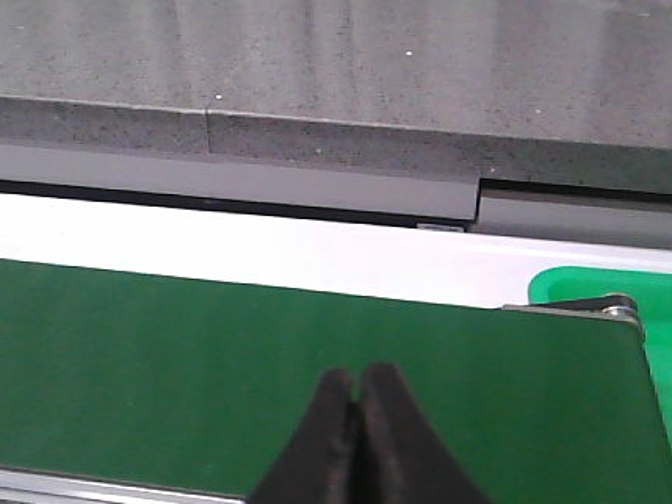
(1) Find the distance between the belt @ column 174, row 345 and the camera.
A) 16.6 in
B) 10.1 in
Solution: A) 16.6 in
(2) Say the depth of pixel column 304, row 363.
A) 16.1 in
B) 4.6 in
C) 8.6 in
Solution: A) 16.1 in
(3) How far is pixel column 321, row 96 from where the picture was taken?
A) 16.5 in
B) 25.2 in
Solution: B) 25.2 in
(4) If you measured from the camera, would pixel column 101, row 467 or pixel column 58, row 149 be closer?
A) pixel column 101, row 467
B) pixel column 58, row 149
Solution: A) pixel column 101, row 467
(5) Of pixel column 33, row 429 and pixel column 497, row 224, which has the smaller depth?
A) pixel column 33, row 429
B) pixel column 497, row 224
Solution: A) pixel column 33, row 429
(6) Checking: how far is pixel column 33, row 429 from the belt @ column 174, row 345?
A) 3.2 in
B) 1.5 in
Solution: A) 3.2 in
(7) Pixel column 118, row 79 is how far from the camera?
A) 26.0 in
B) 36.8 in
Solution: A) 26.0 in
